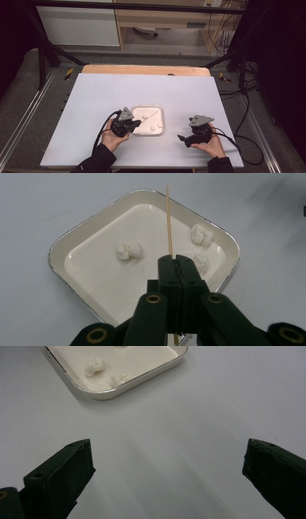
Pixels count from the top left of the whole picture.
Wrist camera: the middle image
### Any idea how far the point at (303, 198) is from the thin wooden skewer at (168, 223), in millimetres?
216 mm

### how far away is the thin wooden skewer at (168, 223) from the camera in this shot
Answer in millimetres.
216 mm

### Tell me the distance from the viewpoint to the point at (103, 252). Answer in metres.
0.193 m

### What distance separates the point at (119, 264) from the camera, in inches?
7.3 in

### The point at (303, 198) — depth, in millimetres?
262 mm

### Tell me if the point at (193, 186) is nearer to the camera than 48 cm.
Yes

